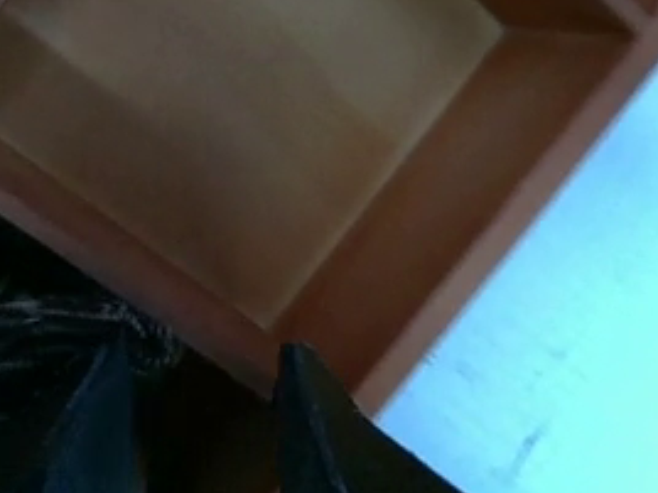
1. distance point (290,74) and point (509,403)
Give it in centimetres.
Close to 9.5 centimetres.
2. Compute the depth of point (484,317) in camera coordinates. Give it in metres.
The depth is 0.223 metres.
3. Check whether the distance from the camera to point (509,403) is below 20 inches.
yes
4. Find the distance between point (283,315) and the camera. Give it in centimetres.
I'd say 20.1 centimetres.
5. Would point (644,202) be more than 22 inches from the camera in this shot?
no
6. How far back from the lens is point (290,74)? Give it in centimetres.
The depth is 19.3 centimetres.
